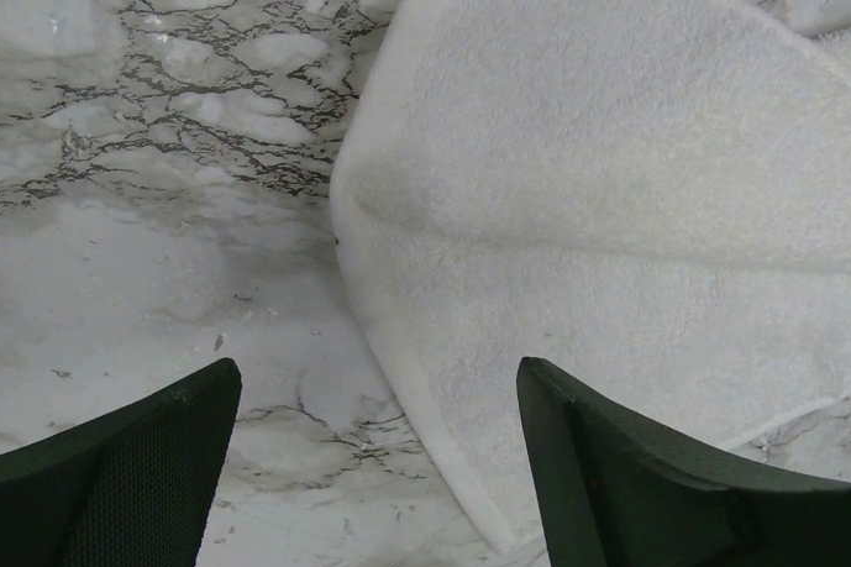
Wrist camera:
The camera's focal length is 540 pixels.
Moving straight along its axis, the tool tip reaches the level of the towel at pixel 626,190 after 2.9 inches.
The off-center distance of the towel at pixel 626,190 from the gripper centerline is 3.5 inches to the right.
